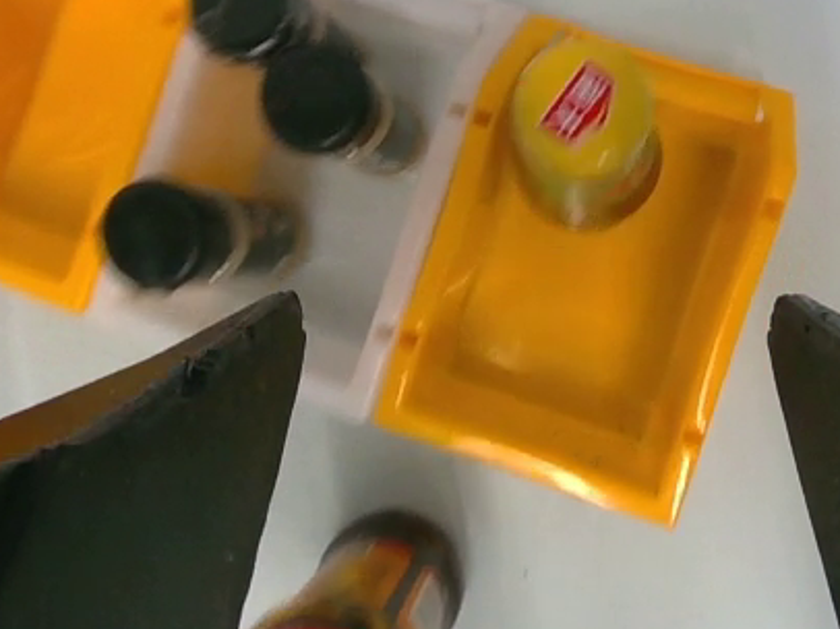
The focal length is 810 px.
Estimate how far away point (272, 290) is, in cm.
38.5
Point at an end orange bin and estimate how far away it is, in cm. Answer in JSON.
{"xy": [42, 17], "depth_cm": 39.0}
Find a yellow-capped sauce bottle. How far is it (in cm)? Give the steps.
Pixel: (584, 110)
Edges: (513, 143), (651, 120)
Span in pixels = √((651 − 513)² + (143 − 120)²) = 140 px
Real span ≈ 3.3 cm
Distance from the camera = focal length × real span / span in pixels = 810 × 3.3 / 140 = 19.1 cm
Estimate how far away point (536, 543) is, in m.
0.373
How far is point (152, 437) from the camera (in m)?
0.094
